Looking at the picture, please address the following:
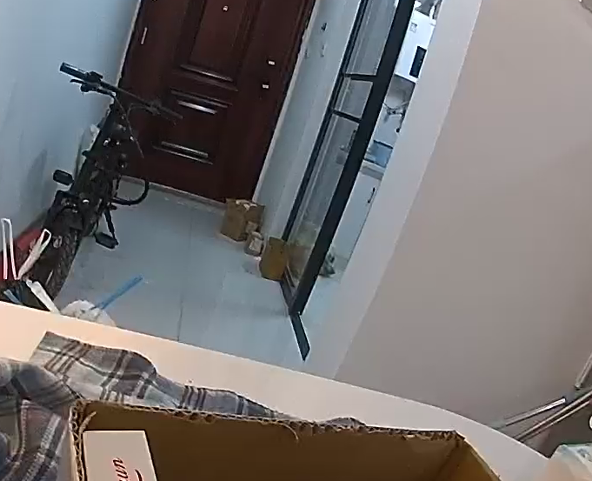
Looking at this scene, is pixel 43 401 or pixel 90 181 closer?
pixel 43 401

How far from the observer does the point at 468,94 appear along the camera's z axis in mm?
1420

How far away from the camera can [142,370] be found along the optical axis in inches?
14.30

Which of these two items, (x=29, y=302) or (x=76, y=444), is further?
(x=29, y=302)

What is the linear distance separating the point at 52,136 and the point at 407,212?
1713 millimetres

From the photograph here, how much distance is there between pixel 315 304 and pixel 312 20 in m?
2.309

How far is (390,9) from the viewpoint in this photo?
97.67 inches

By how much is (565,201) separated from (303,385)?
1.417 m

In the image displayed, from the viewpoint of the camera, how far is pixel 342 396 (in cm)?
47.5

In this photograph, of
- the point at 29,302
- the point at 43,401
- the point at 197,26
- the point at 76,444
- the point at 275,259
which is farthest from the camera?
the point at 197,26

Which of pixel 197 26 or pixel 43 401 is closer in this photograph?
pixel 43 401

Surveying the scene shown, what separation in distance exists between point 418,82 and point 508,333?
83.3 cm

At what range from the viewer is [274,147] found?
13.200 ft

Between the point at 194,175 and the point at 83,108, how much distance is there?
1318 millimetres

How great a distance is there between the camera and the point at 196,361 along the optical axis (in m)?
0.423

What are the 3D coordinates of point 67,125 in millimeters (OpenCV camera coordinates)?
(-1119, -630, 2531)

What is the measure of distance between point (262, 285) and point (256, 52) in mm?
1938

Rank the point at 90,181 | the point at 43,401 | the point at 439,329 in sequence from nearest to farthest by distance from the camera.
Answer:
the point at 43,401 < the point at 439,329 < the point at 90,181

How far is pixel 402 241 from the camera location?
151.8 cm

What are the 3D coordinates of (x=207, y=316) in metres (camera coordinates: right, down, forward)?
(-0.383, 0.327, 2.274)

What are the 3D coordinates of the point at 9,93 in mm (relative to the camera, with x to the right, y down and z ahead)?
(-922, -551, 1601)

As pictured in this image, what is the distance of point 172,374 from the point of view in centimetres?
39.2

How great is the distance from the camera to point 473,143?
146.1cm
